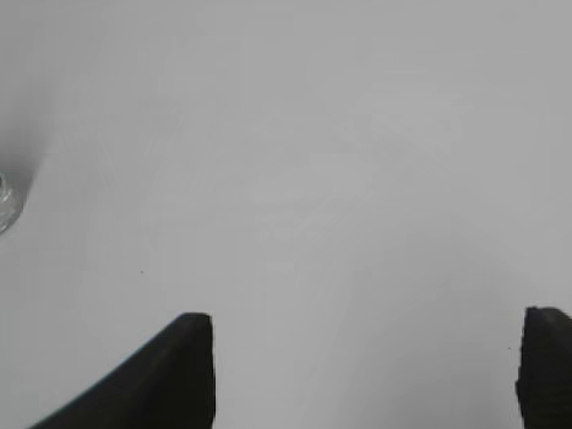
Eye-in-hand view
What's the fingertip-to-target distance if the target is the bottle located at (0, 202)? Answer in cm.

approx. 41 cm

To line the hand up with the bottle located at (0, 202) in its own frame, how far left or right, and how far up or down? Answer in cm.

25 cm to the left and 9 cm down

